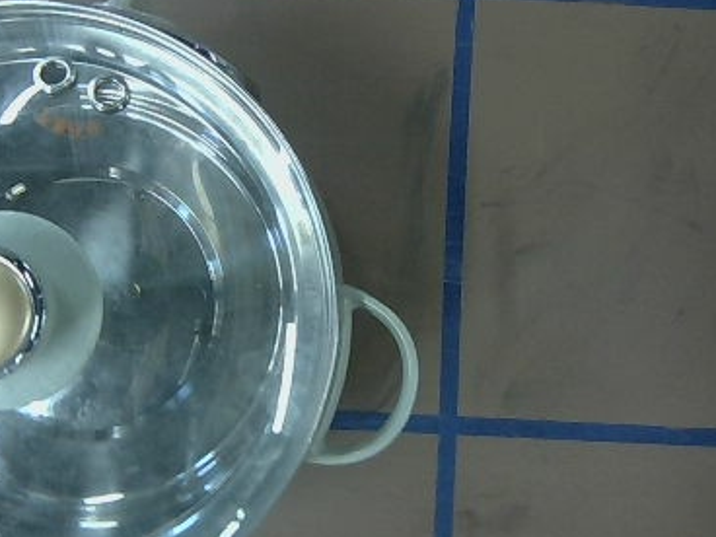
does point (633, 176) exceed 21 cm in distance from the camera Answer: yes
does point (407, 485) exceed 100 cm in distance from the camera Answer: no
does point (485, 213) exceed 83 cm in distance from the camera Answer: no
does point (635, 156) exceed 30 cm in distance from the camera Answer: yes
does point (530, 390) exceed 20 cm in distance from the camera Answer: yes
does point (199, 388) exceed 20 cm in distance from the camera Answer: yes
